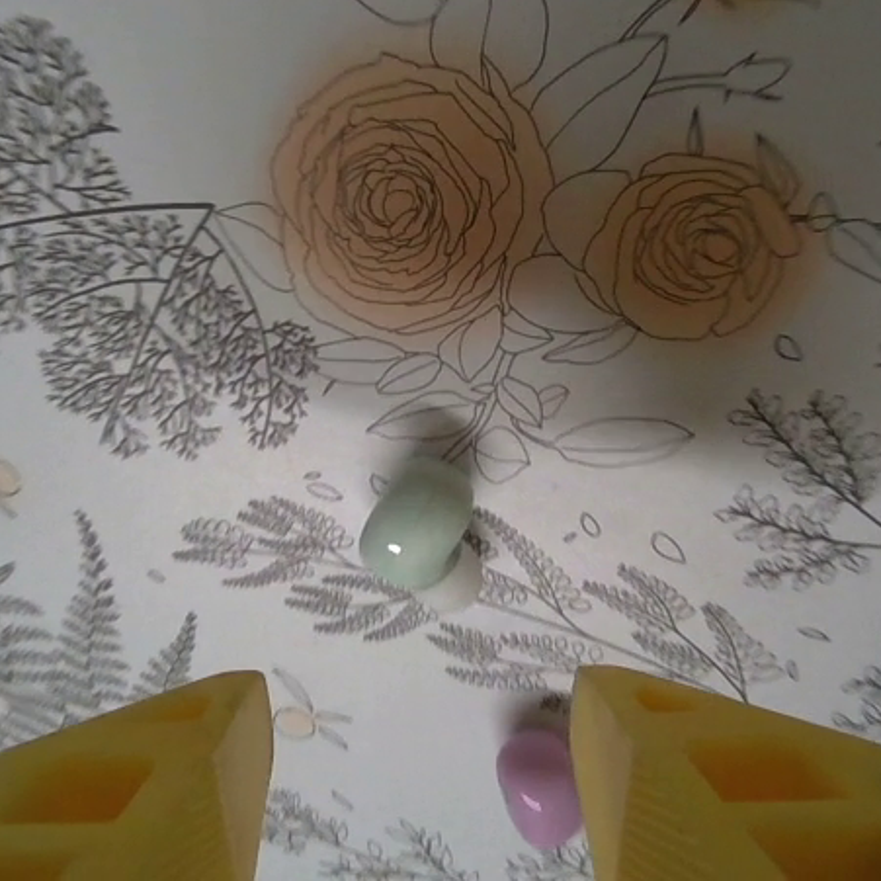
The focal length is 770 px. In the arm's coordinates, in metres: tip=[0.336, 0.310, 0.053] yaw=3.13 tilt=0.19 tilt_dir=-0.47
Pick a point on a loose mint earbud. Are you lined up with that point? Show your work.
Loose mint earbud: at (417, 522)
Going straight down, the gripper lands at: (450, 573)
Error right in the image ~ -0.004 m
Error up in the image ~ 0.010 m
Image right, in the arm's axes = (cos(yaw), sin(yaw)) = (cos(3.13), sin(3.13)) = (-1.000, 0.012)
Image up, in the arm's axes = (-sin(yaw), cos(yaw)) = (-0.012, -1.000)
Move = error right * image right + error up * image up = -0.004 * (-1.000, 0.012) + 0.010 * (-0.012, -1.000) = (0.004, -0.010) m
New position = tip + move = (0.336, 0.310) + (0.004, -0.010) = (0.340, 0.300) m
Length of the move = sqrt(0.004**2 + (-0.010)**2) = 0.011 m
Lined up (within 0.02 m)? 0.011 < 0.02, so yes
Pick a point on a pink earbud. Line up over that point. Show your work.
Pink earbud: at (540, 786)
Going straight down, the gripper lands at: (450, 573)
Error right in the image ~ 0.016 m
Error up in the image ~ -0.042 m
Image right, in the arm's axes = (cos(yaw), sin(yaw)) = (cos(3.13), sin(3.13)) = (-1.000, 0.012)
Image up, in the arm's axes = (-sin(yaw), cos(yaw)) = (-0.012, -1.000)
Move = error right * image right + error up * image up = 0.016 * (-1.000, 0.012) + (-0.042) * (-0.012, -1.000) = (-0.015, 0.042) m
New position = tip + move = (0.336, 0.310) + (-0.015, 0.042) = (0.321, 0.352) m
Length of the move = sqrt((-0.015)**2 + 0.042**2) = 0.045 m
Lined up before moving (within 0.02 m)? 0.045 >= 0.02, so no
